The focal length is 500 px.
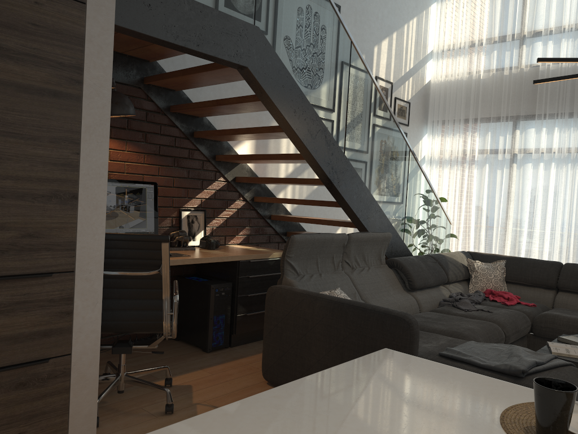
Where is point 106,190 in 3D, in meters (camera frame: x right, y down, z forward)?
(-0.83, -0.12, 2.27)

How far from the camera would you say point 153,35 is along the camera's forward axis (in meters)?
2.57

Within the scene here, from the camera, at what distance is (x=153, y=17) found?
8.40 feet

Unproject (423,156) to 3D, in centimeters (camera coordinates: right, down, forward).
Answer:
(199, -89, 741)

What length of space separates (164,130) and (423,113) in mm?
4468

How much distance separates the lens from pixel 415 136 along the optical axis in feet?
23.6

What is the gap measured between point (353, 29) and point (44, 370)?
5.04m

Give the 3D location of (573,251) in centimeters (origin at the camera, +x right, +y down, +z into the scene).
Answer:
(343, 41, 603)

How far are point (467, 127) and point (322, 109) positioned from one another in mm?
4023

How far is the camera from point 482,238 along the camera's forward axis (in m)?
6.88

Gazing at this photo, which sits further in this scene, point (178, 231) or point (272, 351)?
point (178, 231)

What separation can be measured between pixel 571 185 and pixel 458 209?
4.77 feet

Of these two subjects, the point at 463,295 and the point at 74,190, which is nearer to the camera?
the point at 74,190

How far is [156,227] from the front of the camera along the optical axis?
3.85 metres

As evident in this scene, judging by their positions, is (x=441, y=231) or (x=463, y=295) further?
(x=441, y=231)

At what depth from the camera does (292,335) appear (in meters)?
3.08

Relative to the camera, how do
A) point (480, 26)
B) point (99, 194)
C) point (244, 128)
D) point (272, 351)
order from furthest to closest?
point (480, 26), point (244, 128), point (272, 351), point (99, 194)

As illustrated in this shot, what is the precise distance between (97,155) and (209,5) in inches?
47.5

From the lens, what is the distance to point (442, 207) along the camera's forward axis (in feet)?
17.5

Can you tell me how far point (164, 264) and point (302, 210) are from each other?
2.88 m

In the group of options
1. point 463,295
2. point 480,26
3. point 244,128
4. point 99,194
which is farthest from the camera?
point 480,26

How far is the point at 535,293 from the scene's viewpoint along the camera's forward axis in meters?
4.72

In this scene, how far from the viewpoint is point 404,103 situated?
687cm
